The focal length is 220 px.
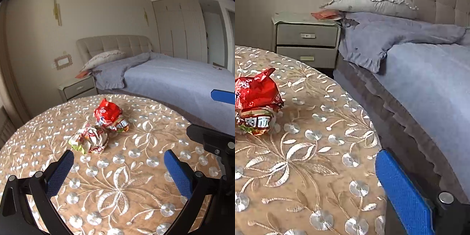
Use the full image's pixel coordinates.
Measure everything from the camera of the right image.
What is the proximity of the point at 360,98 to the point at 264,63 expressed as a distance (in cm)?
91.5

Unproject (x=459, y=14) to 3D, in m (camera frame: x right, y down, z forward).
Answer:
(1.326, -1.085, 2.150)

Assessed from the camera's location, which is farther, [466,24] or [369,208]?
[466,24]

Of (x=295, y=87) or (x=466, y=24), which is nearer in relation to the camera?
(x=295, y=87)

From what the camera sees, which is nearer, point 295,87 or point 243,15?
point 295,87

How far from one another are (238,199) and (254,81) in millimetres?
172

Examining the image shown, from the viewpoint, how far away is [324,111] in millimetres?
375

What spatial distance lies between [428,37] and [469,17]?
1500mm

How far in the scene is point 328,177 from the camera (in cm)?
26.4

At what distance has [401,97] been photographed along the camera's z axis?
1.001m

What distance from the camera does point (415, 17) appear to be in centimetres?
161.4

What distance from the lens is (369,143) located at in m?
0.334

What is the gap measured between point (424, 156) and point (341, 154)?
653mm

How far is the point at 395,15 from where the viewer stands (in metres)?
1.473

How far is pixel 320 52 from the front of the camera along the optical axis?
1540 mm

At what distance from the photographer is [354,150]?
1.034 feet

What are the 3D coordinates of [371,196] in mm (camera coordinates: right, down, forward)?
(27, 93, 254)
